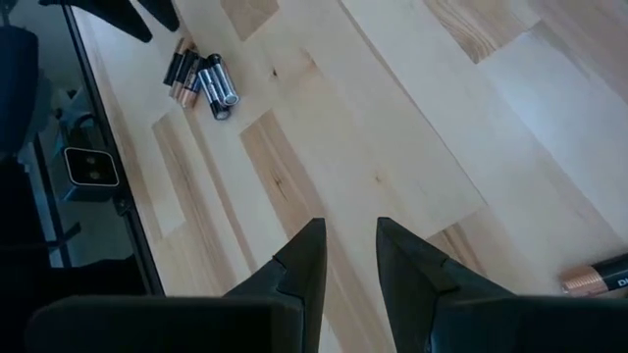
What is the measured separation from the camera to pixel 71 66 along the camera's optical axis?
0.402m

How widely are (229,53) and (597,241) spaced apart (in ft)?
0.999

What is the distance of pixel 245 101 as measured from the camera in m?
0.280

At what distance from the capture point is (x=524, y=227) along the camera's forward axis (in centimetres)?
18.4

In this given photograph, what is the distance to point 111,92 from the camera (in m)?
0.363

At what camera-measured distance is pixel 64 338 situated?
3.8cm

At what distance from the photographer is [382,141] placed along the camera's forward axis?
225 millimetres

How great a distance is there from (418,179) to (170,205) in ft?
0.752

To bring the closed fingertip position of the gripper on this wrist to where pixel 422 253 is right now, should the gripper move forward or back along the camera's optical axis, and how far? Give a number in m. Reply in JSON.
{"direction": "back", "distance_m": 0.033}

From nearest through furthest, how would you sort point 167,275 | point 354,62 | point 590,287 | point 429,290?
point 429,290 < point 590,287 < point 354,62 < point 167,275

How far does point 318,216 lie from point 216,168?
10.9cm

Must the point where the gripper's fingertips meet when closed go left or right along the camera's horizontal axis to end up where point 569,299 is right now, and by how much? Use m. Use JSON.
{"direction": "right", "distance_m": 0.017}

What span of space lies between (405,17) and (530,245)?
0.567 ft

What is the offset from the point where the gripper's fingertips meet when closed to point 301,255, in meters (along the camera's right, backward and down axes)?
(-0.014, 0.032, 0.000)

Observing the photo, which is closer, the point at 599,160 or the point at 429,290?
the point at 429,290

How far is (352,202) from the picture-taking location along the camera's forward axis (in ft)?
0.751

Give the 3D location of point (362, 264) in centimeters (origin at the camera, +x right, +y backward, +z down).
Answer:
(3.1, -22.1, 5.9)

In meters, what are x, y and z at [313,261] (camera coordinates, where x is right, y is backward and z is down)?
(-0.001, -0.074, 0.019)

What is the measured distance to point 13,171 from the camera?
1.619m

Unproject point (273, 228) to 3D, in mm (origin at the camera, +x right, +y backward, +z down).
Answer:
(-35, -254, 39)

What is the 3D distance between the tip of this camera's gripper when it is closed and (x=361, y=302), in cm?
12.9

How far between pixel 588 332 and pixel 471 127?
187 mm

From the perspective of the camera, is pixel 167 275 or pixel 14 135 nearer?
pixel 167 275

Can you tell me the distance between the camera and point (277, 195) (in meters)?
0.256

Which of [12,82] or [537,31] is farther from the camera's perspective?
[12,82]

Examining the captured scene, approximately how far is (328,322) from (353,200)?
3.50 inches

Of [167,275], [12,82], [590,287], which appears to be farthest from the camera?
[12,82]
